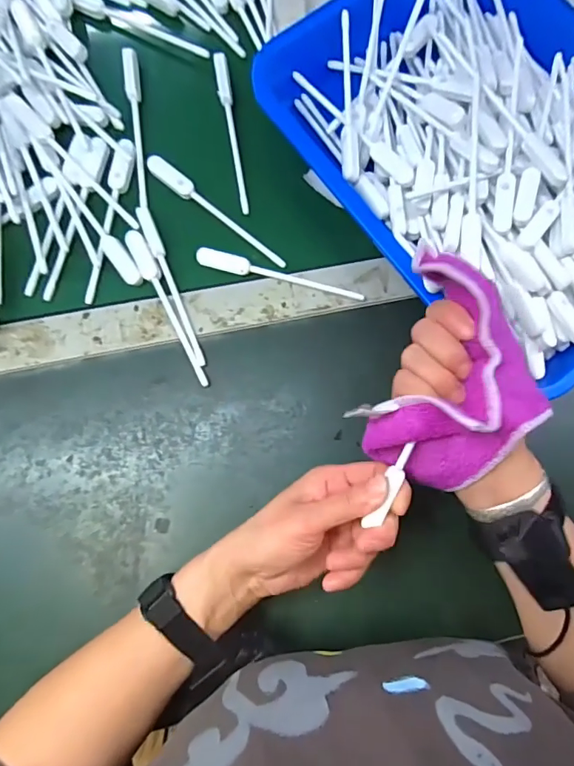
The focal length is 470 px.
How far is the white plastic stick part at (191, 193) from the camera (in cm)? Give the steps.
Opposite edges: (146, 158), (286, 267)
Real size ≈ 15.3 cm
Size in pixels = sqrt((286 - 146)^2 + (267 - 158)^2) = 177 px
Depth = focal length * real size / size in pixels = 470 * 15.3 / 177 = 40.6 cm
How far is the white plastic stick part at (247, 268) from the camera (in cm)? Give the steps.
Opposite edges: (195, 254), (365, 299)
Real size ≈ 15.1 cm
Size in pixels = sqrt((365 - 195)^2 + (299 - 254)^2) = 176 px
Depth = focal length * real size / size in pixels = 470 * 15.1 / 176 = 40.3 cm
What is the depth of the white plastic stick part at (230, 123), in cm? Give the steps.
Opposite edges: (218, 51), (243, 214)
Real size ≈ 14.5 cm
Size in pixels = sqrt((243 - 218)^2 + (214 - 51)^2) = 165 px
Depth = focal length * real size / size in pixels = 470 * 14.5 / 165 = 41.3 cm
